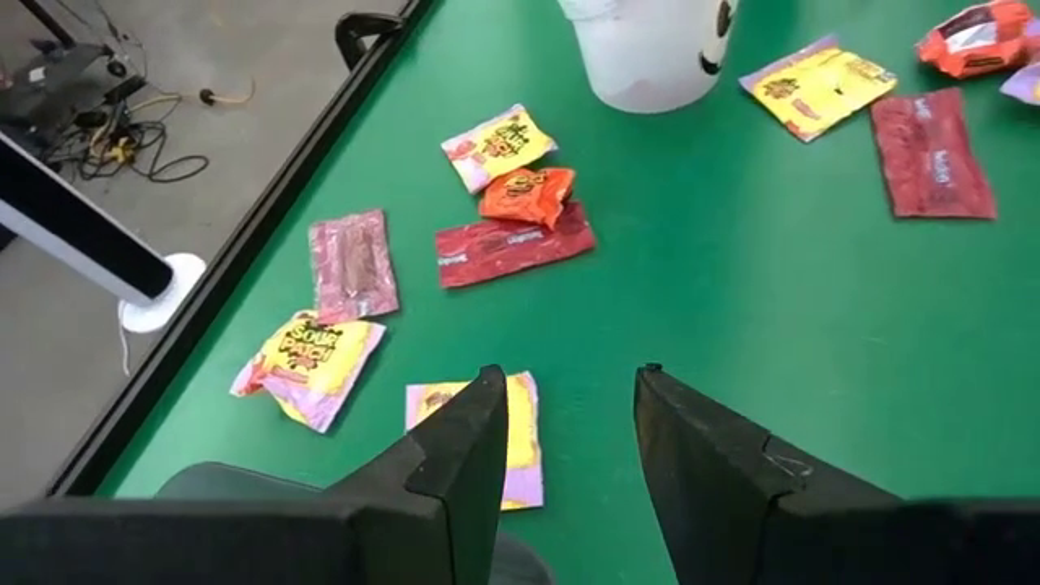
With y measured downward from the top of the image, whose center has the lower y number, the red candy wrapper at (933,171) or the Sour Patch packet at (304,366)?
the red candy wrapper
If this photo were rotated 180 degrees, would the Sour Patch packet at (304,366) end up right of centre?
yes
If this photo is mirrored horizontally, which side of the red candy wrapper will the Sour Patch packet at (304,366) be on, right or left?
right
